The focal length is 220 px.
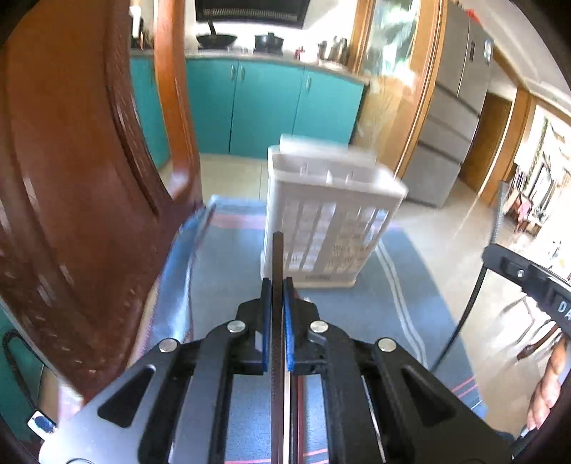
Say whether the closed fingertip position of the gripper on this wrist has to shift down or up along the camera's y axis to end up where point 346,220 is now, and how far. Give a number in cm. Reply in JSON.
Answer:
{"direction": "up", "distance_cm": 4.5}

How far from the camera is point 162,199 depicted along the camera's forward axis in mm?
203

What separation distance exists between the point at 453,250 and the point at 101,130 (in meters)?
1.92

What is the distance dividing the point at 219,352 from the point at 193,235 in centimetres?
25.3

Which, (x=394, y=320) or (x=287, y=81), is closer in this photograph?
(x=394, y=320)

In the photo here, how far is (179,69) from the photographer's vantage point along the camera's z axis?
192mm

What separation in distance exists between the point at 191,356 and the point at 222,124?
1535mm

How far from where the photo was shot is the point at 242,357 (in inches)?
2.63

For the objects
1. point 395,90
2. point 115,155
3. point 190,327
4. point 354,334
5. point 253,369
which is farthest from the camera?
point 395,90

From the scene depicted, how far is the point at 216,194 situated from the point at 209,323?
3.453 feet

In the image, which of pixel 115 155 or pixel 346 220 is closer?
pixel 115 155

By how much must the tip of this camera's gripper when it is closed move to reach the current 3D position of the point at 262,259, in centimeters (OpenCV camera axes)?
(-1.9, 0.4, 16.9)

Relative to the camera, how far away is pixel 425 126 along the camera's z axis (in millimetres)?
1176

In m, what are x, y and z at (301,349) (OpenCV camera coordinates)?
(0.009, 0.043, 0.071)

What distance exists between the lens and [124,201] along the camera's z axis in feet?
0.48

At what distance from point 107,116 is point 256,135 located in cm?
143.1

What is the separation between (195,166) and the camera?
0.941 feet

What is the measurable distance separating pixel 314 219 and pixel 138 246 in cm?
16.7

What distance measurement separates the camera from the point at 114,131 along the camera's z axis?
0.12m

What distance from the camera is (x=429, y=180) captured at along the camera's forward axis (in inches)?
57.54

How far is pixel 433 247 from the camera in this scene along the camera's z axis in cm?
125.6

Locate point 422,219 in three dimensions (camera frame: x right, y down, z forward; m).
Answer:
(1.200, -0.097, 1.512)

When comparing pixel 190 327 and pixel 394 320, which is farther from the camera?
pixel 394 320

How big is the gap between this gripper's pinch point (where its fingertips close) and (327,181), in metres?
0.10

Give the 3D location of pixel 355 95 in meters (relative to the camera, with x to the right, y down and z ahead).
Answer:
(0.543, -0.928, 1.216)

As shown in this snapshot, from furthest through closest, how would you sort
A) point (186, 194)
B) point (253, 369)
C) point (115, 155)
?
point (186, 194) → point (115, 155) → point (253, 369)

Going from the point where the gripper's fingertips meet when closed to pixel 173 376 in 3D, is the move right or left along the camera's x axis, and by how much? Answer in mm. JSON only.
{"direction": "left", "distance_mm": 33}
